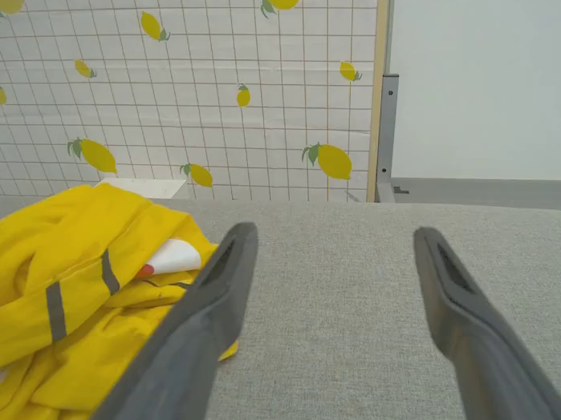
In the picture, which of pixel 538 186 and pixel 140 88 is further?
pixel 538 186

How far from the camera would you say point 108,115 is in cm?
95.5

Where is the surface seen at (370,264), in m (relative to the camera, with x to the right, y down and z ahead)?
(0.079, 0.048, 0.338)

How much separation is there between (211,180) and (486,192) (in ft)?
2.530

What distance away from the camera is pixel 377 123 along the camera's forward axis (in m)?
0.860

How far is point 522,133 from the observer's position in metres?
0.985

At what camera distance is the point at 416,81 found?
966 mm

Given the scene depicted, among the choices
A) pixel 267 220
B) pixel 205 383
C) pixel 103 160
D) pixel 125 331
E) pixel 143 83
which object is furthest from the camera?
pixel 103 160

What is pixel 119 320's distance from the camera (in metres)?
0.259

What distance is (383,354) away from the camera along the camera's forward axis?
0.254 m

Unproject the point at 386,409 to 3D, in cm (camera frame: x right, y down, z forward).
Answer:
(6.0, 11.4, 22.1)

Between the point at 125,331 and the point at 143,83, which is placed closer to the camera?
the point at 125,331

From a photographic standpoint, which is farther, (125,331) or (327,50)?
(327,50)

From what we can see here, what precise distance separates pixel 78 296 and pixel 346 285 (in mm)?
186

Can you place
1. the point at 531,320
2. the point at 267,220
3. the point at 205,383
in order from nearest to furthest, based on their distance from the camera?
the point at 205,383
the point at 531,320
the point at 267,220

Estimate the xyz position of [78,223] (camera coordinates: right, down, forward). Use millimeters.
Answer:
(-122, 8, 253)

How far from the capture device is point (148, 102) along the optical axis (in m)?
0.923

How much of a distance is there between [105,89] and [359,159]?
0.600 metres

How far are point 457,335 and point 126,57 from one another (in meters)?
0.952

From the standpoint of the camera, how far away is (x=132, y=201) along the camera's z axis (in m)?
0.285

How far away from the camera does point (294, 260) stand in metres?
0.346

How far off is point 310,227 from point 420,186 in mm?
840
